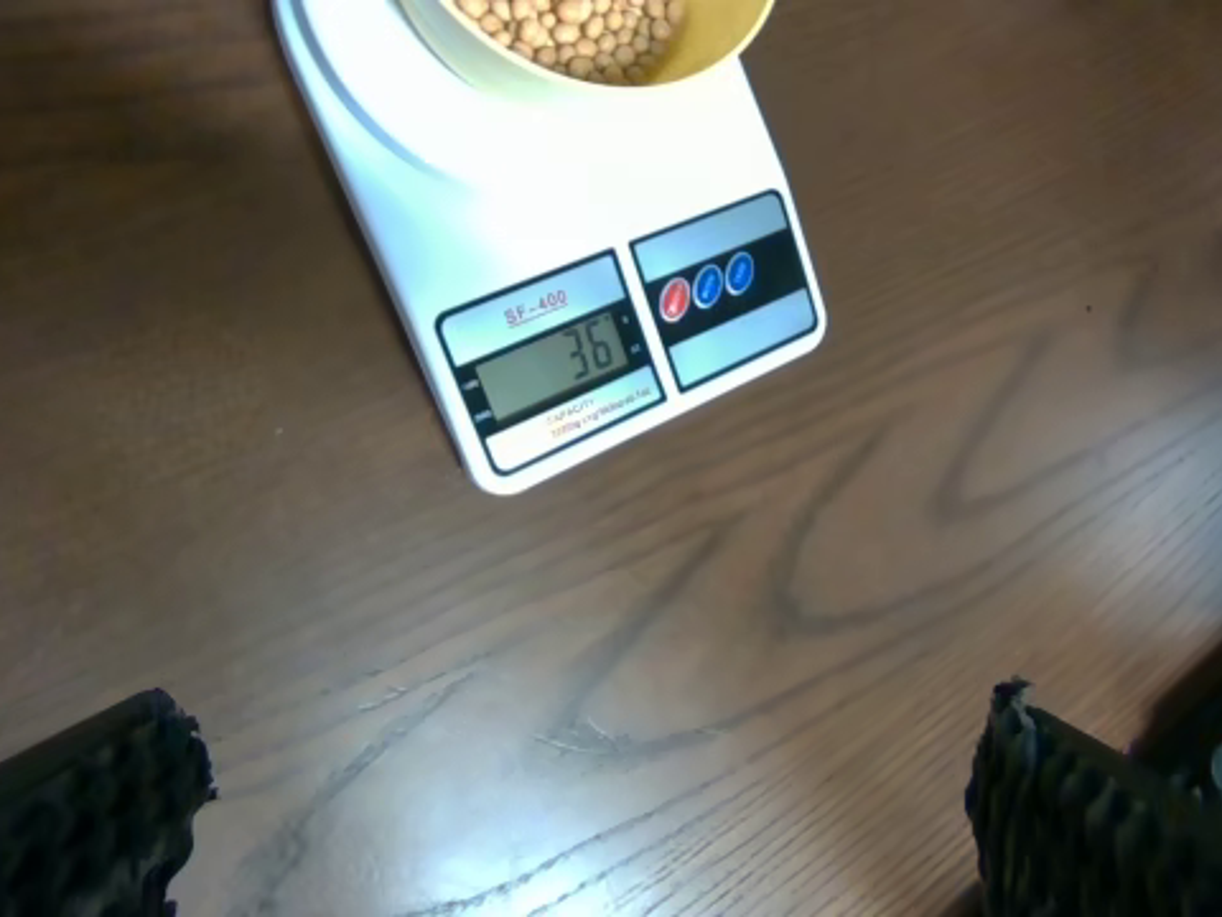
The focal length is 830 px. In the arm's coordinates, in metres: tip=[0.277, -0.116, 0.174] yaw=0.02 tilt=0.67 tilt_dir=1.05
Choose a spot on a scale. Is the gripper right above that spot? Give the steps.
Scale: pixel (584, 233)
Where the gripper would land: (376, 617)
Gap right in the image ≈ 0.059 m
Gap up in the image ≈ 0.126 m
Image right, in the arm's axes = (cos(yaw), sin(yaw)) = (cos(0.02), sin(0.02)) = (1.000, 0.020)
Image up, in the arm's axes = (-sin(yaw), cos(yaw)) = (-0.020, 1.000)
Move = gap right × image right + gap up × image up = 0.059 × (1.000, 0.020) + 0.126 × (-0.020, 1.000) = (0.056, 0.127) m
Goal = tip + move = (0.277, -0.116) + (0.056, 0.127) = (0.333, 0.011) m
Length of the move = √(0.056² + 0.127²) = 0.139 m
Lined up (within 0.02 m)? 0.139 ≥ 0.02, so no
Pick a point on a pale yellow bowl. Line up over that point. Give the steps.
Pale yellow bowl: pixel (472, 49)
Where the gripper would land: (376, 617)
Gap right in the image ≈ 0.008 m
Gap up in the image ≈ 0.150 m
Image right, in the arm's axes = (cos(yaw), sin(yaw)) = (cos(0.02), sin(0.02)) = (1.000, 0.020)
Image up, in the arm's axes = (-sin(yaw), cos(yaw)) = (-0.020, 1.000)
Move = gap right × image right + gap up × image up = 0.008 × (1.000, 0.020) + 0.150 × (-0.020, 1.000) = (0.005, 0.150) m
Goal = tip + move = (0.277, -0.116) + (0.005, 0.150) = (0.282, 0.034) m
Length of the move = √(0.005² + 0.150²) = 0.150 m
Lined up before moving (within 0.02 m)? 0.150 ≥ 0.02, so no
